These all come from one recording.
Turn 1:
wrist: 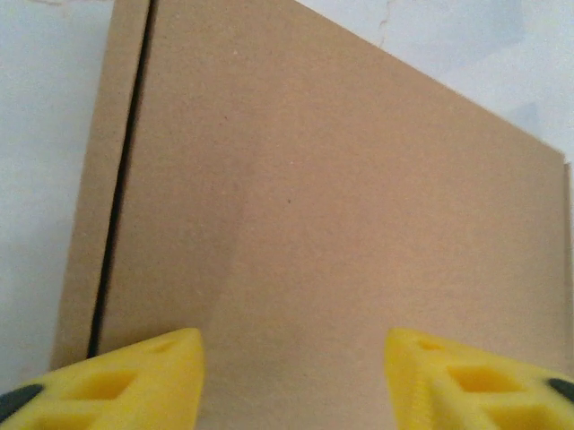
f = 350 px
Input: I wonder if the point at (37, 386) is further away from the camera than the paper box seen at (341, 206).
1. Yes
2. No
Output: 2
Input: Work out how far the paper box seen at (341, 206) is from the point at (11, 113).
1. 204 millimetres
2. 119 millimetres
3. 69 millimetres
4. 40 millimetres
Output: 2
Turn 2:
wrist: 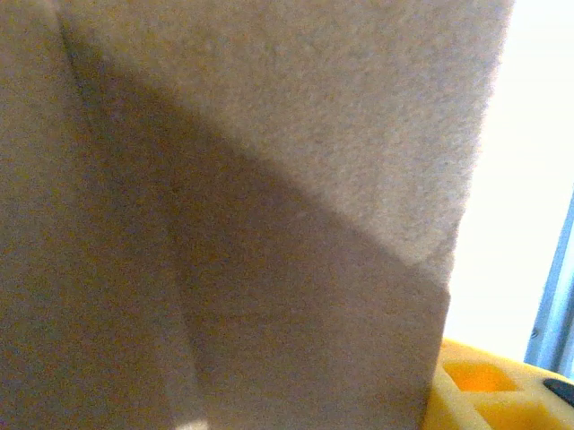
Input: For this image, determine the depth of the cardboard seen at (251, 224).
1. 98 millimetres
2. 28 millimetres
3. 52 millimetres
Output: 3
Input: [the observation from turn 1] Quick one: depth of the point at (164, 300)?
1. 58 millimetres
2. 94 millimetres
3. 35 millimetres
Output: 2
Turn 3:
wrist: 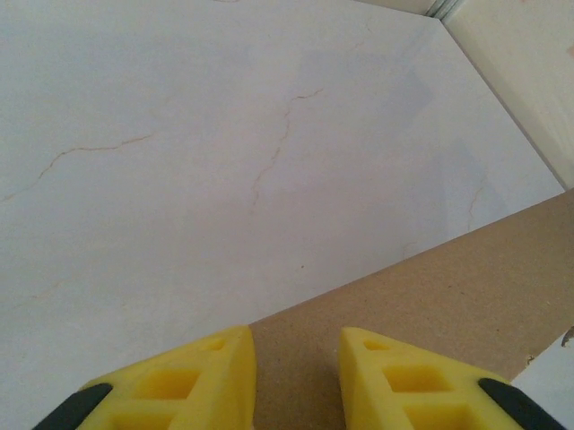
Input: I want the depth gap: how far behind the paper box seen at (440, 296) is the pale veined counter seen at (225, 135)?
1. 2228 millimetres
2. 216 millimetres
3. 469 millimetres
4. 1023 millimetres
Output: 2
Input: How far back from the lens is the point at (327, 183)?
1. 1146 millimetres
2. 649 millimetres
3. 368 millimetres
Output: 3
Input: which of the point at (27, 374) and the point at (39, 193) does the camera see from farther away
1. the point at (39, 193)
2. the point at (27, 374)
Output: 1
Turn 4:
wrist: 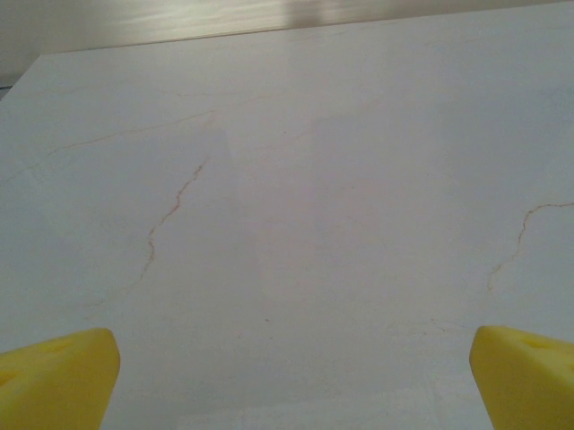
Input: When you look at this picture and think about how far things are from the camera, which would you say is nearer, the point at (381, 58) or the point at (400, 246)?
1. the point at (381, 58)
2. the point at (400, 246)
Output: 2
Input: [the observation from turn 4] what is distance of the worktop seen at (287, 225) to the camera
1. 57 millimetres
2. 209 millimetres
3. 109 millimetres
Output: 2
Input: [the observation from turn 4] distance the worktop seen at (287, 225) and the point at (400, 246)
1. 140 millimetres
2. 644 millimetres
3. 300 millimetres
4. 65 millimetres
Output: 4
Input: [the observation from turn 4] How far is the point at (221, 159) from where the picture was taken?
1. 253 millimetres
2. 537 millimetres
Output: 1
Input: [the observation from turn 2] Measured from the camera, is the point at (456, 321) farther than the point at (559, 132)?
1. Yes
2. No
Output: 1
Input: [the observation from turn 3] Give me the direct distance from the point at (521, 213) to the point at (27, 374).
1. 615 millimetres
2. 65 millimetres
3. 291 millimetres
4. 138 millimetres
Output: 3
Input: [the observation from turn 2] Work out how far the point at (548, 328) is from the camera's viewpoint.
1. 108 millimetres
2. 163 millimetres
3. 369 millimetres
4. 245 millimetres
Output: 4
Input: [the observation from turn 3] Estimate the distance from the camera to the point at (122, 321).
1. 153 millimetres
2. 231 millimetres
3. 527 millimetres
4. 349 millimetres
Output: 2
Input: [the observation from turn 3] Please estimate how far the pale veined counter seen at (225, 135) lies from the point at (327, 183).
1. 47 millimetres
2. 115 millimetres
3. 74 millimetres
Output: 2
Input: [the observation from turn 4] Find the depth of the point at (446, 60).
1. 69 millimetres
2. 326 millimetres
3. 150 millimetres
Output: 2
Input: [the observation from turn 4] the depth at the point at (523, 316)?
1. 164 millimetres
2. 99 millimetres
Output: 1
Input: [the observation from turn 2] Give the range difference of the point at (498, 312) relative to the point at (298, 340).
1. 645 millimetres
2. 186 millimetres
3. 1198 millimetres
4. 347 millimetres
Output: 2
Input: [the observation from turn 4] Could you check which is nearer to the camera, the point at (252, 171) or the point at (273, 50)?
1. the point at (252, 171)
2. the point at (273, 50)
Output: 1
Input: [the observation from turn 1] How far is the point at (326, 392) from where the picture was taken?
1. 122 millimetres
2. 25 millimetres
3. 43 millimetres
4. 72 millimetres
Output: 1
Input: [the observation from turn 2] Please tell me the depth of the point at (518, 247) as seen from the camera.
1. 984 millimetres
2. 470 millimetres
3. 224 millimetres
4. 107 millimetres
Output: 3
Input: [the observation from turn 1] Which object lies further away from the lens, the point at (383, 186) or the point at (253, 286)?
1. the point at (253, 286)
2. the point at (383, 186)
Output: 2
